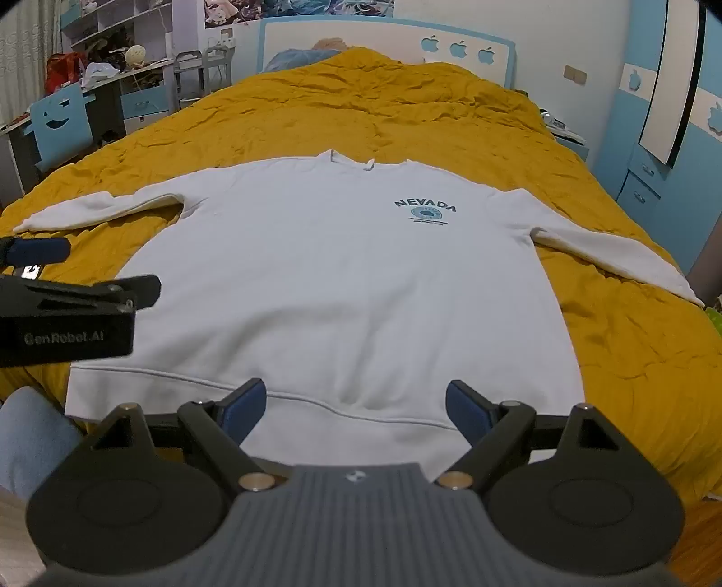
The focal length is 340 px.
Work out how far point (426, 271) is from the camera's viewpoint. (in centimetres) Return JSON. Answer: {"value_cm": 33.1}
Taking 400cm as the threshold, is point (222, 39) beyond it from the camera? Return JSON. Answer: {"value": false}
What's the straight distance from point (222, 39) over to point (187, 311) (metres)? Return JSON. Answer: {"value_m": 2.455}
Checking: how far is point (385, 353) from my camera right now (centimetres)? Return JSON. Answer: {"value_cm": 24.3}
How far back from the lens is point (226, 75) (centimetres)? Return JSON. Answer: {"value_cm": 172.6}
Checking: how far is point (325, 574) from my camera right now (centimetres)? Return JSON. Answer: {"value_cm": 3.6}
